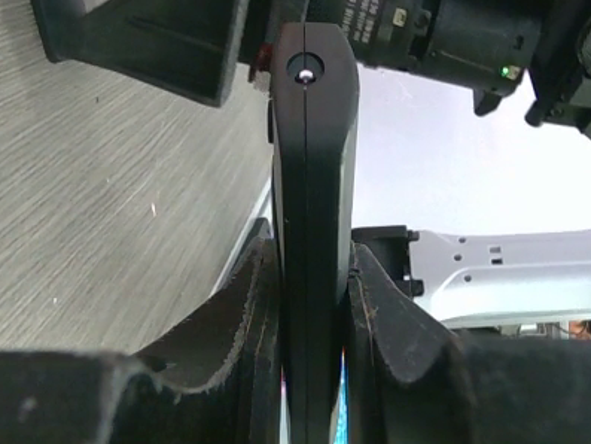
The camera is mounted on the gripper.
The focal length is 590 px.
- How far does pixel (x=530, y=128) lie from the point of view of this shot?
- about 72.6 centimetres
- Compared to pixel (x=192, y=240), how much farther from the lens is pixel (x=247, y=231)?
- about 13.3 centimetres
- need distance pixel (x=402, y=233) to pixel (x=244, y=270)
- about 36.3 centimetres
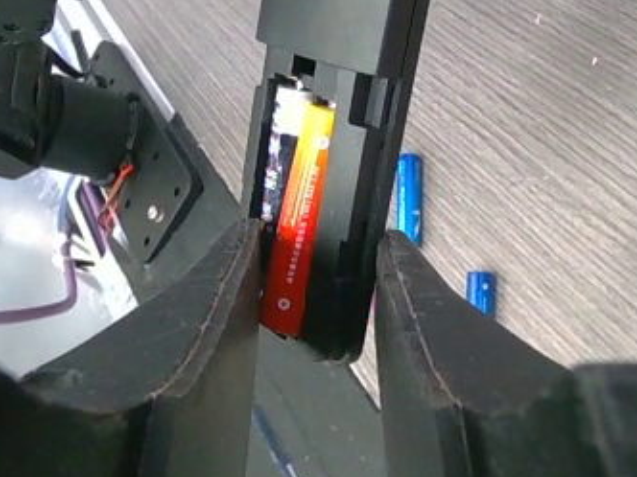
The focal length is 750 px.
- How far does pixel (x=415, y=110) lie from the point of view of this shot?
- about 34.7 centimetres
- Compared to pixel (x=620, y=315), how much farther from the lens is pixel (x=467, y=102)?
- about 5.9 centimetres
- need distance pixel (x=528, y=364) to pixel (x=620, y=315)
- about 20.3 centimetres
